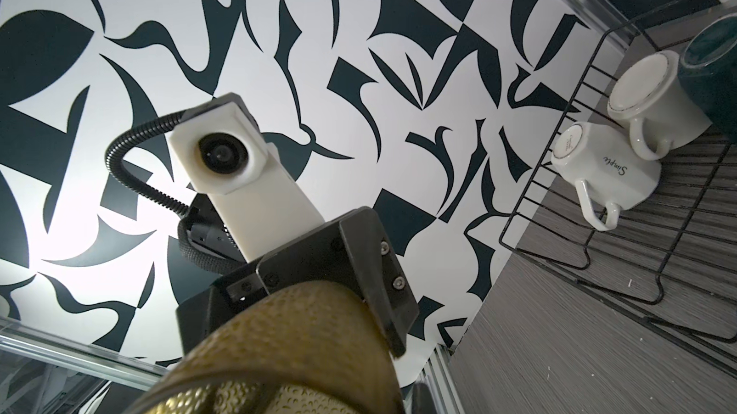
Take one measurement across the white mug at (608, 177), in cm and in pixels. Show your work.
Physical span ≈ 12.2 cm
Edge pixels: (565, 131), (635, 205)
Apparent span = sqrt((635 - 565)^2 + (205 - 131)^2) = 102 px
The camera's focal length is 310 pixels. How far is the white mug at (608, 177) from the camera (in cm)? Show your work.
Depth = focal length * physical span / apparent span = 310 * 12.2 / 102 = 37.1 cm
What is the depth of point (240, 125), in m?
0.145
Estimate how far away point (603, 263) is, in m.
0.429
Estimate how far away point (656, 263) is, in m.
0.367
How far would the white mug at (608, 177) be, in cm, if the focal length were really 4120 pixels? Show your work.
Depth = focal length * physical span / apparent span = 4120 * 12.2 / 102 = 492.8 cm
